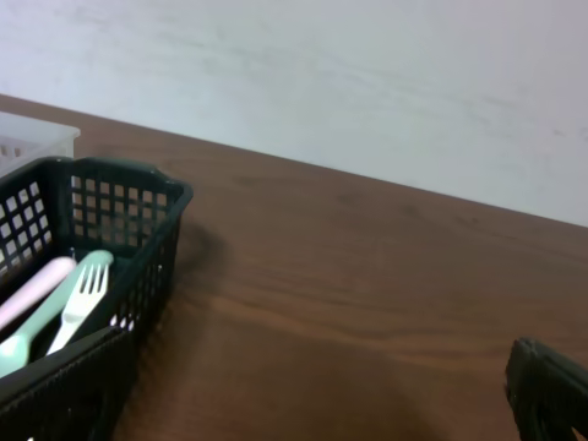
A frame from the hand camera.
How far from the tips of my gripper is the white fork near x=91, y=288 (metres)?

Approx. 0.274 metres

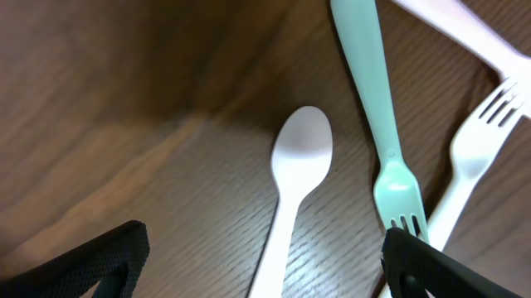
How far from the tips of my gripper is the white fork near x=485, y=129 (metres)?

Approx. 0.148 metres

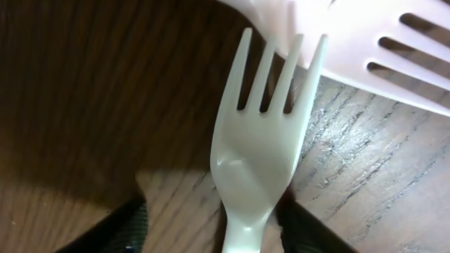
How far from the tips of my gripper is the white fork near x=258, y=138 (metres)?

Approx. 0.039 metres

